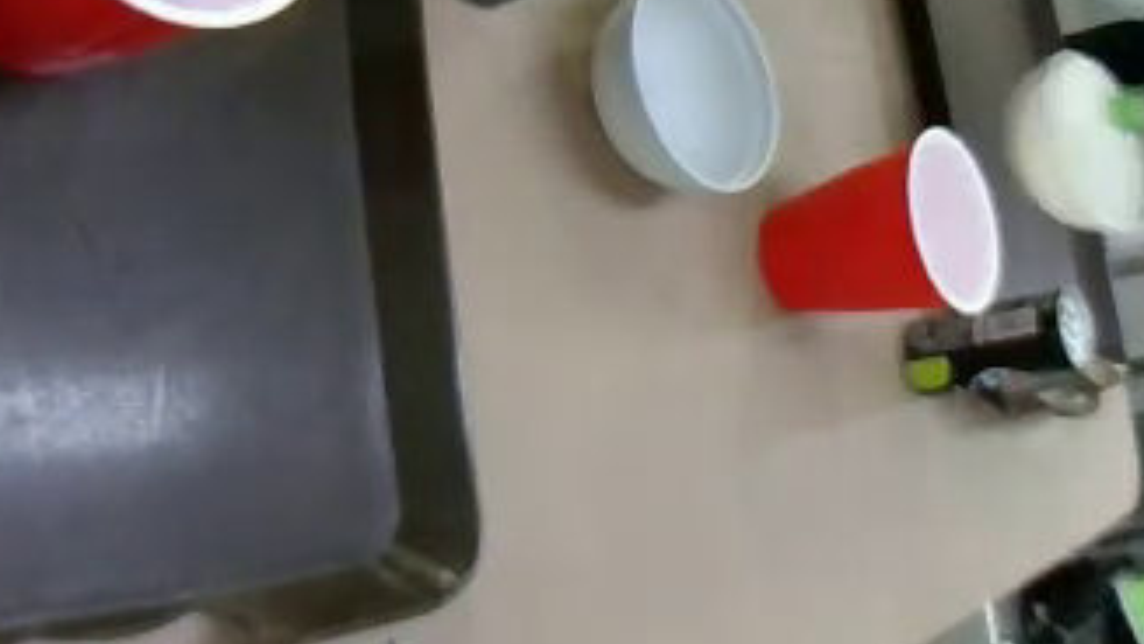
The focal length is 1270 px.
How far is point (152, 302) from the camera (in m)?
0.389
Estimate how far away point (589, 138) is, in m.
0.596
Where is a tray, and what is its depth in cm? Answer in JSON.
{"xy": [54, 358], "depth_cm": 35.6}
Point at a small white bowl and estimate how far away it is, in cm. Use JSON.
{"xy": [683, 50], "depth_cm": 63.3}
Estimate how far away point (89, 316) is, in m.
0.370
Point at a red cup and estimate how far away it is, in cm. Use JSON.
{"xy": [893, 236], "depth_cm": 62.5}
